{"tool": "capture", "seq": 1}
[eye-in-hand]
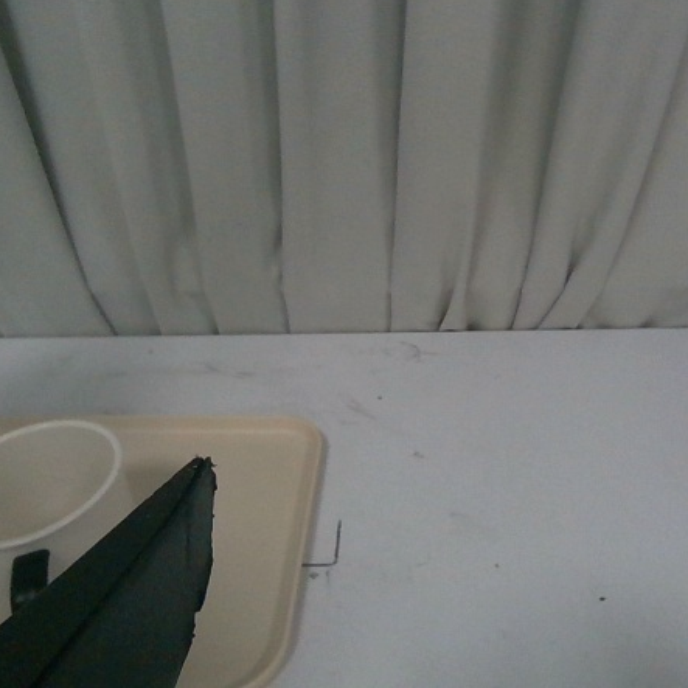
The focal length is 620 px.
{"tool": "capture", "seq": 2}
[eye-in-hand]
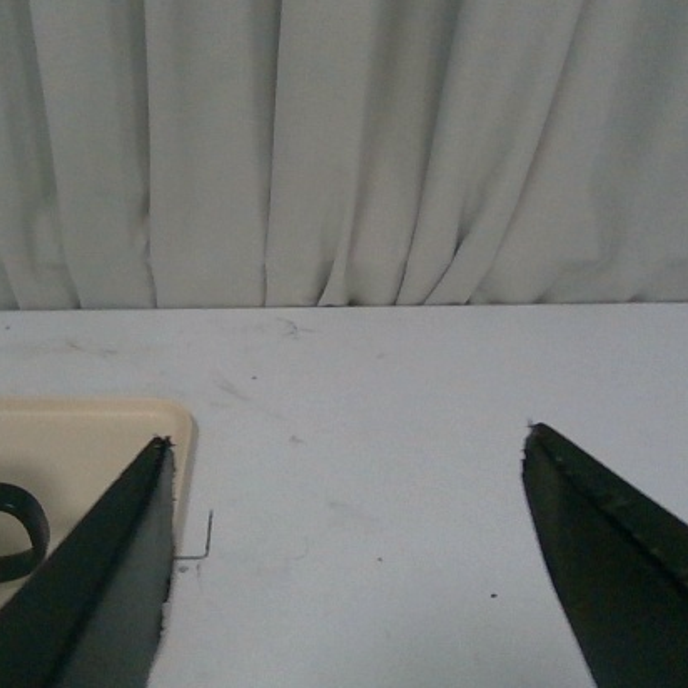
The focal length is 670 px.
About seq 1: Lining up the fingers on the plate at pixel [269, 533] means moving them 9.3 cm left and 26.8 cm down.
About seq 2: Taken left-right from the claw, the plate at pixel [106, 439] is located 12.4 cm left.
